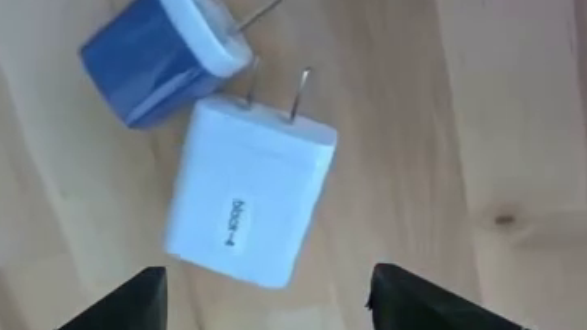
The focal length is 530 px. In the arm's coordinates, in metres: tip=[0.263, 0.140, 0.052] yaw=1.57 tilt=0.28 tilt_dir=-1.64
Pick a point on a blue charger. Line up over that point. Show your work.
Blue charger: at (169, 51)
Where the gripper would land: (308, 232)
Offset right in the picture: about -0.036 m
Offset up in the picture: about 0.047 m
Picture right, in the arm's axes = (cos(yaw), sin(yaw)) = (cos(1.57), sin(1.57)) = (0.001, 1.000)
Picture up, in the arm's axes = (-sin(yaw), cos(yaw)) = (-1.000, 0.001)
Move = offset right * picture right + offset up * picture up = -0.036 * (0.001, 1.000) + 0.047 * (-1.000, 0.001) = (-0.047, -0.036) m
Target = tip + move = (0.263, 0.140) + (-0.047, -0.036) = (0.216, 0.104) m
Length of the move = sqrt((-0.047)^2 + (-0.036)^2) = 0.059 m
Lined up before the move (within 0.02 m)? 0.059 >= 0.02, so no
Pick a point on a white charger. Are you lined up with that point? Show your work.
White charger: at (256, 150)
Where the gripper would land: (308, 232)
Offset right in the picture: about -0.015 m
Offset up in the picture: about 0.022 m
Picture right, in the arm's axes = (cos(yaw), sin(yaw)) = (cos(1.57), sin(1.57)) = (0.001, 1.000)
Picture up, in the arm's axes = (-sin(yaw), cos(yaw)) = (-1.000, 0.001)
Move = offset right * picture right + offset up * picture up = -0.015 * (0.001, 1.000) + 0.022 * (-1.000, 0.001) = (-0.022, -0.015) m
Target = tip + move = (0.263, 0.140) + (-0.022, -0.015) = (0.241, 0.125) m
Length of the move = sqrt((-0.022)^2 + (-0.015)^2) = 0.027 m
Lined up (within 0.02 m)? 0.027 >= 0.02, so no
